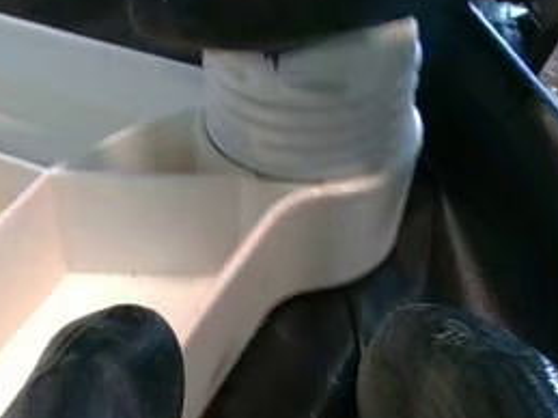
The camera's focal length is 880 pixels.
Nearer to camera: point (401, 102), or point (48, 354)? Point (48, 354)
Which lies at the greater depth: point (393, 210) or point (136, 358)? Point (393, 210)
Give the depth of point (179, 403) relative to the camera. 9.9 centimeters
Compute the depth of point (248, 375) in camera coordinates. 17.7 centimeters
Depth estimate for point (354, 87), please. 17.7 centimeters
How far is point (136, 358) located from point (354, 87)? 10.3 centimeters
